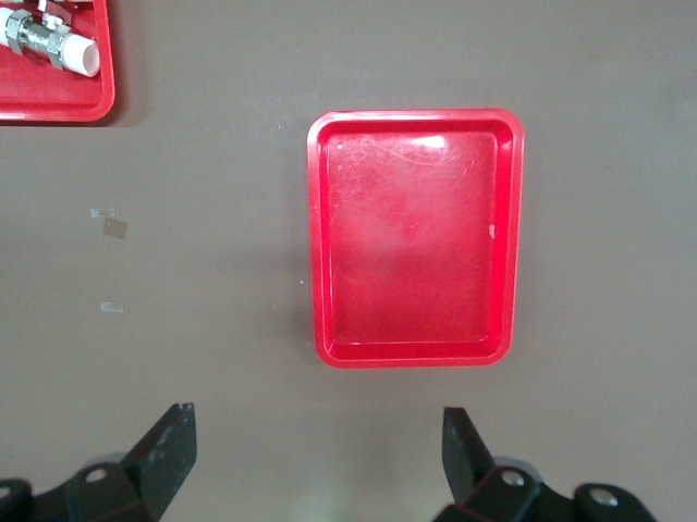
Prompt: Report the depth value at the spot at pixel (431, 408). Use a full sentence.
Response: The camera sees the spot at pixel (431, 408) at a depth of 24.1 inches.

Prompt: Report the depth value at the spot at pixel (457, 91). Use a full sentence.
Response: The camera sees the spot at pixel (457, 91) at a depth of 20.6 inches.

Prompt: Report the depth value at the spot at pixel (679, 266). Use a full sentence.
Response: The camera sees the spot at pixel (679, 266) at a depth of 22.4 inches.

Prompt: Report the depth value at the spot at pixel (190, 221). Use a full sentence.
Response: The camera sees the spot at pixel (190, 221) at a depth of 21.9 inches.

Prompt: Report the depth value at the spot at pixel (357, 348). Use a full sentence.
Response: The camera sees the spot at pixel (357, 348) at a depth of 23.0 inches.

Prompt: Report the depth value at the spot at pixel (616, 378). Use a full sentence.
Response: The camera sees the spot at pixel (616, 378) at a depth of 23.7 inches.

